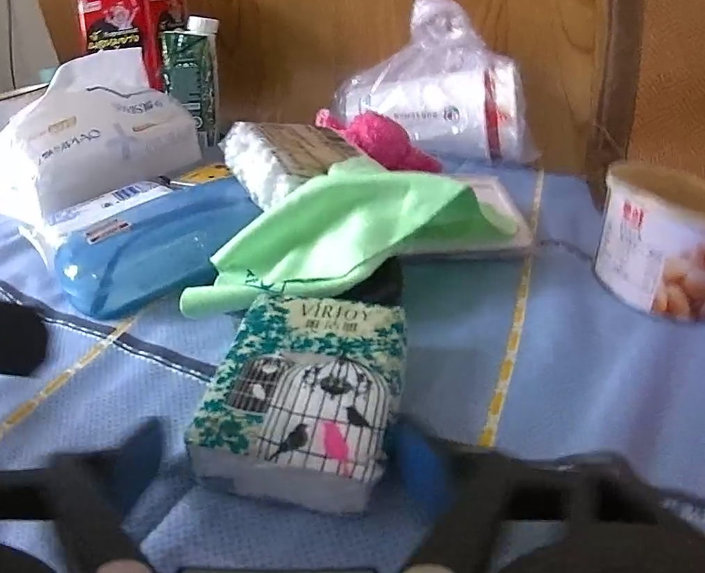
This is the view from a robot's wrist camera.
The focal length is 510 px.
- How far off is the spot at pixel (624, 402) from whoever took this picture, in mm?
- Somewhere near 172 mm.
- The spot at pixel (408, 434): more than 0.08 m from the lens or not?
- yes
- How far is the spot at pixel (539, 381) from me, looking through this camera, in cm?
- 18.5 cm from the camera.
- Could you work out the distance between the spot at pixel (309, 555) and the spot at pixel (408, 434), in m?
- About 0.044 m, straight-line.
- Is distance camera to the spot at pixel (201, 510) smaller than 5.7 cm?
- no
